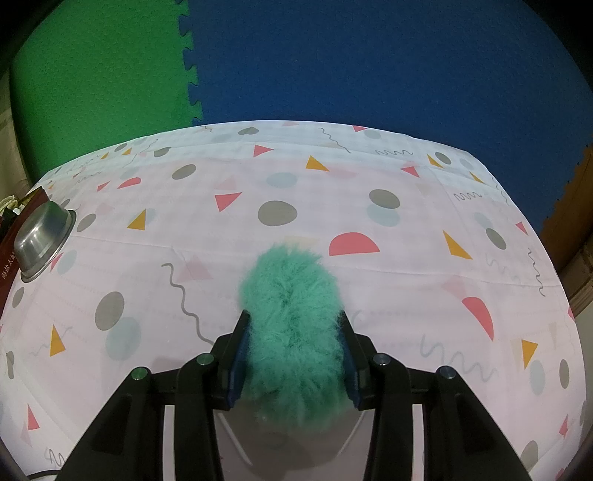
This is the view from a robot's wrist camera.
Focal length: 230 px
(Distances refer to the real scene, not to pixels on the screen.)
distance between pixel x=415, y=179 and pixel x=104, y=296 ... 327 mm
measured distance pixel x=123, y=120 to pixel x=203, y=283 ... 464 mm
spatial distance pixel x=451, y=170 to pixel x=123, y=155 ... 539 mm
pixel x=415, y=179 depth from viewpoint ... 229 mm
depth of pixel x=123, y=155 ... 295 mm
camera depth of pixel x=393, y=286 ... 138 mm
